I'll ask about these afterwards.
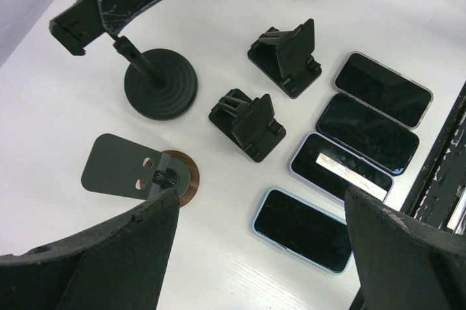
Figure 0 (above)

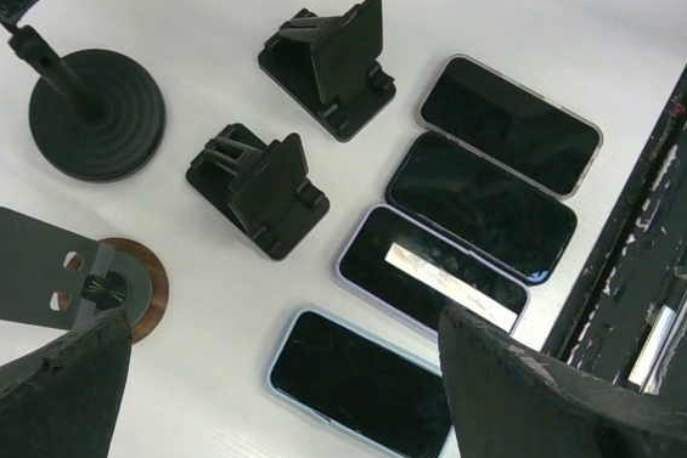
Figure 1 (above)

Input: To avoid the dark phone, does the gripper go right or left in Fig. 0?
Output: Left.
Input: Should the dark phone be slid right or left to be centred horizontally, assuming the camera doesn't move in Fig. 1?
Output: Left.
